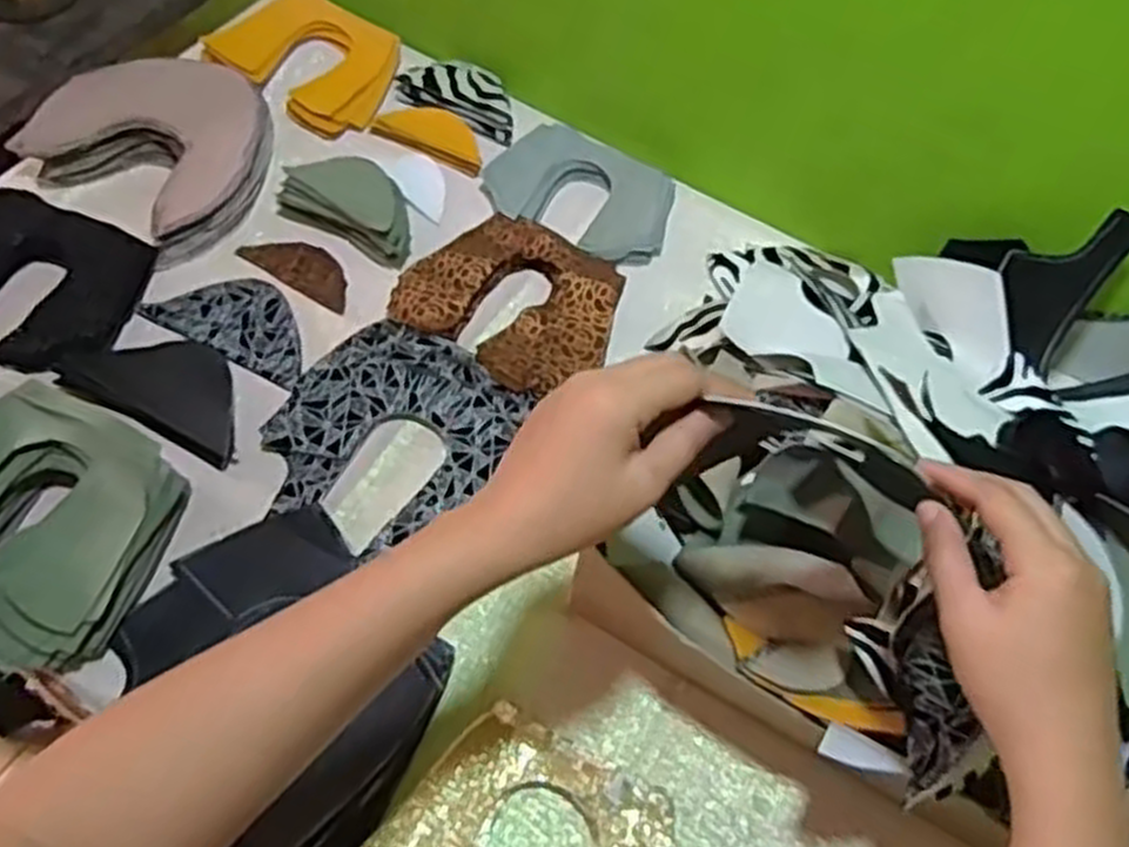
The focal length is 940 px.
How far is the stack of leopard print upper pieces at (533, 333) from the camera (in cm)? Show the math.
Edges: (416, 262), (603, 364)
Physical size ≈ 17.0 cm
Apparent size = sqrt((603 - 416)^2 + (364 - 262)^2) = 213 px
Depth = focal length * physical size / apparent size = 940 * 17.0 / 213 = 75.0 cm
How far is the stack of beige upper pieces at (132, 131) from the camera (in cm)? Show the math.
Edges: (61, 85), (249, 211)
Physical size ≈ 19.3 cm
Apparent size = sqrt((249 - 61)^2 + (211 - 85)^2) = 226 px
Depth = focal length * physical size / apparent size = 940 * 19.3 / 226 = 80.3 cm
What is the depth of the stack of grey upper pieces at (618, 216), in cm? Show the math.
Edges: (485, 166), (663, 246)
Physical size ≈ 16.9 cm
Apparent size = sqrt((663 - 485)^2 + (246 - 166)^2) = 195 px
Depth = focal length * physical size / apparent size = 940 * 16.9 / 195 = 81.5 cm
